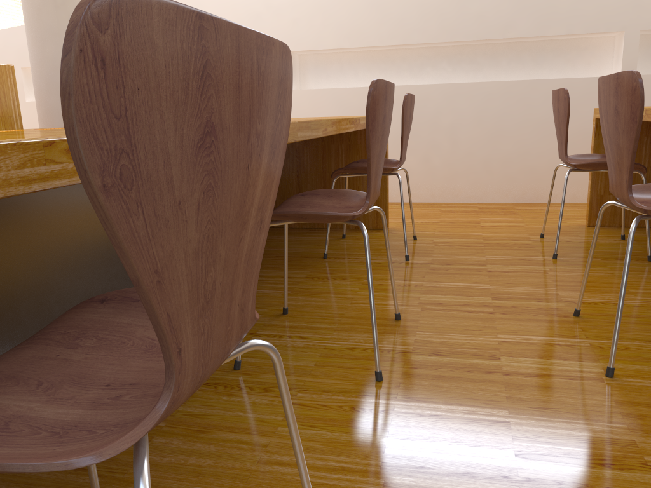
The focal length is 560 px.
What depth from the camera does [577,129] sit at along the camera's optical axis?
359 cm

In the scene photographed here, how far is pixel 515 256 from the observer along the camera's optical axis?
7.93ft

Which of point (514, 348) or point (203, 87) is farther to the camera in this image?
point (514, 348)

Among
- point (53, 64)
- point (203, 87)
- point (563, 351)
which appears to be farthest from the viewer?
point (53, 64)

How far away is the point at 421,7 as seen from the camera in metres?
3.64

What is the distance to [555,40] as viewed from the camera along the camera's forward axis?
3.70 meters

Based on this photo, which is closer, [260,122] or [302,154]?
[260,122]

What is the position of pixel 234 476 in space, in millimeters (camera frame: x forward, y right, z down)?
(996, -160, 412)

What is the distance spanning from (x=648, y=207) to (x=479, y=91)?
2.59 m

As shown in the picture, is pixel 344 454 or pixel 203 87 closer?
pixel 203 87

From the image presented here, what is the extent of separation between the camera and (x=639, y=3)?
3.36 metres

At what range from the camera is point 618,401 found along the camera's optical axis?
1.21 m

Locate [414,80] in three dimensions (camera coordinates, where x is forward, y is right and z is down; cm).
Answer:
(396, 63, -115)

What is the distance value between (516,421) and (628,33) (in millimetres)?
3141

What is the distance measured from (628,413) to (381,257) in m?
1.40

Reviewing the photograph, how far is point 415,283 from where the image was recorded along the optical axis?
2.08m

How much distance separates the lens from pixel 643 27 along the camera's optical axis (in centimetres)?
338

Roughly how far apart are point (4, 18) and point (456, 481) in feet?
16.4

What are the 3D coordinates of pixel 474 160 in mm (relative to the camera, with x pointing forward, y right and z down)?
(3777, 999, -560)

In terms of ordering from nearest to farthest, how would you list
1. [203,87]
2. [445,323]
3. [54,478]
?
[203,87] < [54,478] < [445,323]

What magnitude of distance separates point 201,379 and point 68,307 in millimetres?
1318

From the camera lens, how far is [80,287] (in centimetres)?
170

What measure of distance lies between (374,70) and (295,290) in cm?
246
